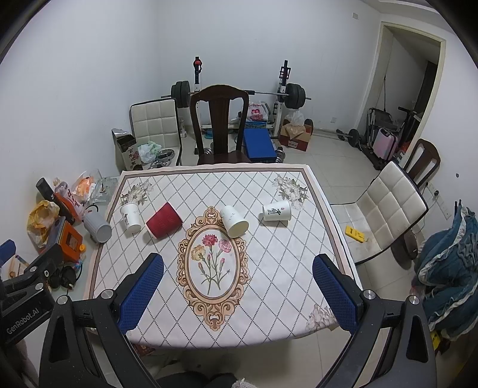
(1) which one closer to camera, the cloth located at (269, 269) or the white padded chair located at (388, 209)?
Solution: cloth
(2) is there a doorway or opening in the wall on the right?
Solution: yes, there is
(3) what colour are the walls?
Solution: the walls are white.
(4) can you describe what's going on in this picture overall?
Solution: it's a room with a table in the middle, covered by a patterned cloth with a few small objects on it. chairs stand around it, a barbell rests on a rack behind, and there's clutter along the left side. dark gripper parts show at the lower edges.
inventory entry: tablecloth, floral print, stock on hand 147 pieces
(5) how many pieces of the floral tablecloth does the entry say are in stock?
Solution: the entry says 147 pieces are in stock.
